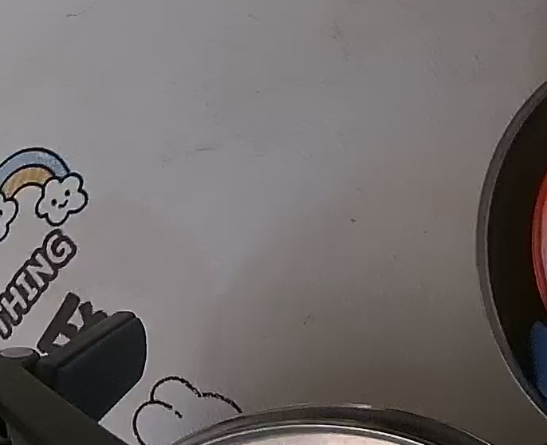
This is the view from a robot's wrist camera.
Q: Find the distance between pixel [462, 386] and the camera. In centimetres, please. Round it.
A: 19 cm
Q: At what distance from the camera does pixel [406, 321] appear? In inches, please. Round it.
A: 8 in
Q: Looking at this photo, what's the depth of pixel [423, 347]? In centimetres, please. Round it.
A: 20 cm
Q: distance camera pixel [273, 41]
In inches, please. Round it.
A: 9 in
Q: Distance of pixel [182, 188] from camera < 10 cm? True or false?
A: false
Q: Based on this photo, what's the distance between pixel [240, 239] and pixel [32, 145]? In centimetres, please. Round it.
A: 10 cm
